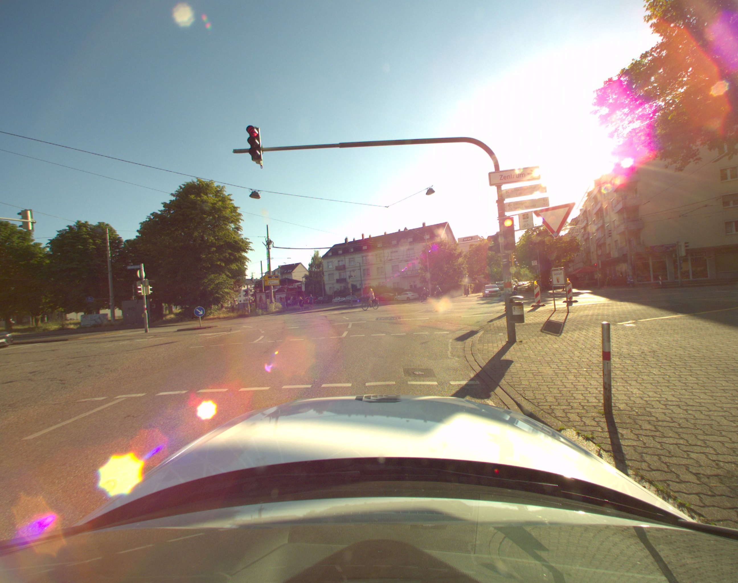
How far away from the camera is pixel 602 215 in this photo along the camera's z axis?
44159mm

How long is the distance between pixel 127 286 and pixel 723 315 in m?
54.8

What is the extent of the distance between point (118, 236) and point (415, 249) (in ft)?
178

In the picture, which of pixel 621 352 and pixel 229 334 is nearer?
pixel 621 352

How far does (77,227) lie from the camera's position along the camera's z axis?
1423 inches

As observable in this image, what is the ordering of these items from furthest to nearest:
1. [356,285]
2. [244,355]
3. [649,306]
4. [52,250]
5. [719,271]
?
[356,285] > [52,250] > [719,271] > [649,306] > [244,355]

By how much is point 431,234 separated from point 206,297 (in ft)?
164

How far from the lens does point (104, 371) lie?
698 centimetres

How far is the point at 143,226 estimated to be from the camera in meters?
26.7

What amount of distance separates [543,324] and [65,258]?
166 ft

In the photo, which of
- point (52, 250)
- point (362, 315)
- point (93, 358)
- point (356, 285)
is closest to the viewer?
point (93, 358)

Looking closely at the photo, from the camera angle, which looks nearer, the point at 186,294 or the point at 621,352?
the point at 621,352

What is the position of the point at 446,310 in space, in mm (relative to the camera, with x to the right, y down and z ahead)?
(4331, 1225, 16568)

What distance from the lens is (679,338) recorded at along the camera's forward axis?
560 cm

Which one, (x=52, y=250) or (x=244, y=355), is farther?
(x=52, y=250)

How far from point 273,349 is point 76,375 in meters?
4.55

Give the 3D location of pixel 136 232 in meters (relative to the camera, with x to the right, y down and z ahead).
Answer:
(-23.79, -5.64, 27.59)

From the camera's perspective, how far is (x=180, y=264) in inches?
1201

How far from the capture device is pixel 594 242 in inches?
2074

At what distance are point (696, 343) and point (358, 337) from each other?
7.55 metres

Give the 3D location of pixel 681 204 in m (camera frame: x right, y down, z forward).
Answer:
(33.50, -9.16, 30.09)

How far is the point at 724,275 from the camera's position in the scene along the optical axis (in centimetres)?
2877

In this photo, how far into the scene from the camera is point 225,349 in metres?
8.37
